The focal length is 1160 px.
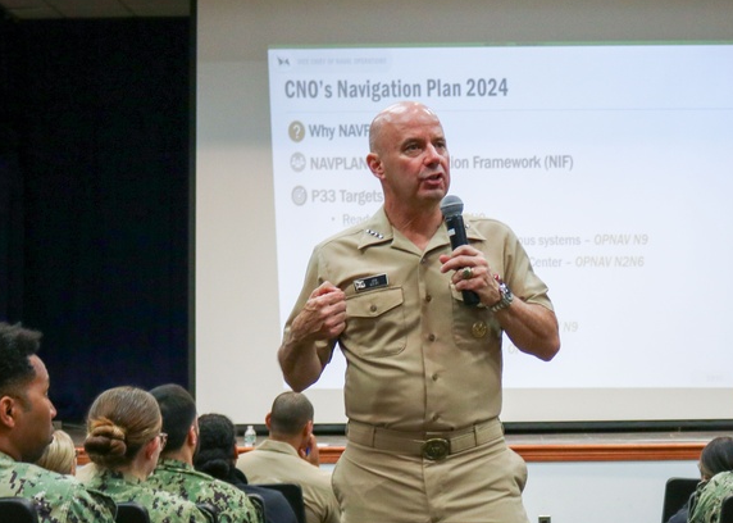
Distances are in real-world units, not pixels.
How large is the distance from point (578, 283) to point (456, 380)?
392cm

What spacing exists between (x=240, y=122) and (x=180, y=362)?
7.94ft

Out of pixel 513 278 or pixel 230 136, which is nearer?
pixel 513 278

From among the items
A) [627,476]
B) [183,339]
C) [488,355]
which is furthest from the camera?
[183,339]

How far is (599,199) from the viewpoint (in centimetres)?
609

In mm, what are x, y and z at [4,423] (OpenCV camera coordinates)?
(-616, 278, 2035)

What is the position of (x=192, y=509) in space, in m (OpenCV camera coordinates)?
(-0.37, 0.53, 2.53)

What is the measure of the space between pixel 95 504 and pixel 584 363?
4305 mm

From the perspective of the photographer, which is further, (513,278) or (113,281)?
(113,281)

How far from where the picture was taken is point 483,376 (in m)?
2.26

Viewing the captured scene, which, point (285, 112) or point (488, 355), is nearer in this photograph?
point (488, 355)

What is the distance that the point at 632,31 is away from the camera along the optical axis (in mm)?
6121

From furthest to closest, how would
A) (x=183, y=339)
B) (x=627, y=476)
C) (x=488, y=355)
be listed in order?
1. (x=183, y=339)
2. (x=627, y=476)
3. (x=488, y=355)

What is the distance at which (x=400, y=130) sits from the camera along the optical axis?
92.0 inches

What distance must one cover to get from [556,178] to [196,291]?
6.54 feet

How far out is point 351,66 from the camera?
6234 millimetres

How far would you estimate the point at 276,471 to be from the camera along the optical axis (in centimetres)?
400

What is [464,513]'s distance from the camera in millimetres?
2163

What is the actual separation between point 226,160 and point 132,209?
2119 mm

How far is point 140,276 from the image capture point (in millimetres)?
8245

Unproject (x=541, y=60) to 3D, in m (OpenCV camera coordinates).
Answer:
(0.93, -1.06, 6.16)

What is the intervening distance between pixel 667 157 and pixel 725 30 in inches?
29.0

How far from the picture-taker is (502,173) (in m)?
6.12
